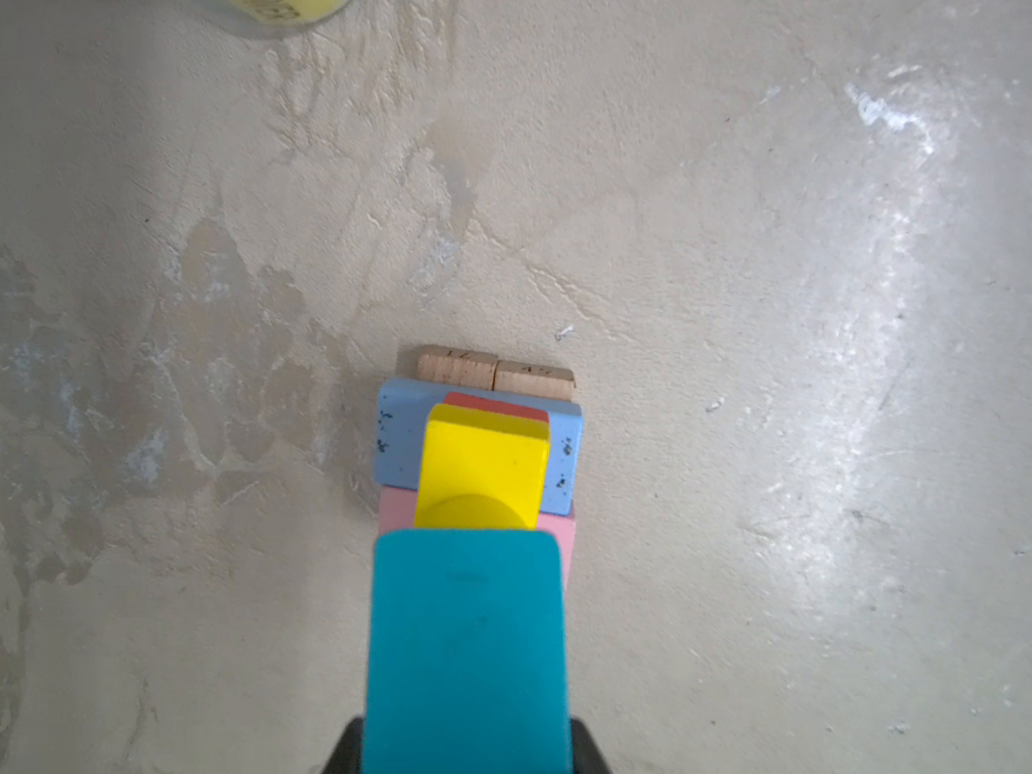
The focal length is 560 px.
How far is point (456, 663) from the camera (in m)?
0.083
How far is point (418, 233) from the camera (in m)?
0.184
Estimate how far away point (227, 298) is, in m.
0.198
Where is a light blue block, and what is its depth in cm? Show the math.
Position in the image: (466, 711)
Edges: (367, 696), (567, 699)
Span in pixels = √((567 − 367)² + (699 − 696)²) = 200 px
Real span ≈ 2.9 cm
Distance = focal length × real span / span in pixels = 560 × 2.9 / 200 = 8.1 cm
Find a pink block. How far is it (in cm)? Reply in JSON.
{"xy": [394, 497], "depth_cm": 17.4}
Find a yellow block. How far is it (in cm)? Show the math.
Position in the image: (483, 463)
Edges: (422, 464), (545, 480)
Span in pixels = √((545 − 422)² + (480 − 464)²) = 124 px
Real span ≈ 3.0 cm
Distance = focal length × real span / span in pixels = 560 × 3.0 / 124 = 13.5 cm
